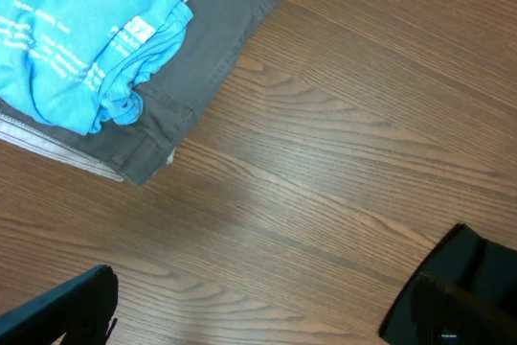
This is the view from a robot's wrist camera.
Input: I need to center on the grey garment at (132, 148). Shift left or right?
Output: left
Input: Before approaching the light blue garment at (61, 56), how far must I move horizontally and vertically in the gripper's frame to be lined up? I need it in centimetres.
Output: 18.4 centimetres to the left, then 4.5 centimetres up
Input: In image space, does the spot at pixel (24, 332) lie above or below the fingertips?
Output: below
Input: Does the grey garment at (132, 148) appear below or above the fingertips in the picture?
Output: above
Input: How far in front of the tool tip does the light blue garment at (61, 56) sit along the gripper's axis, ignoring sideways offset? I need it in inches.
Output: 8.8 inches
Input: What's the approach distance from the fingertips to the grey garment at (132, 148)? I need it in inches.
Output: 8.3 inches
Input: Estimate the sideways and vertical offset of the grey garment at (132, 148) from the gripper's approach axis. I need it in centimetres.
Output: 13.0 centimetres to the left, then 3.9 centimetres down
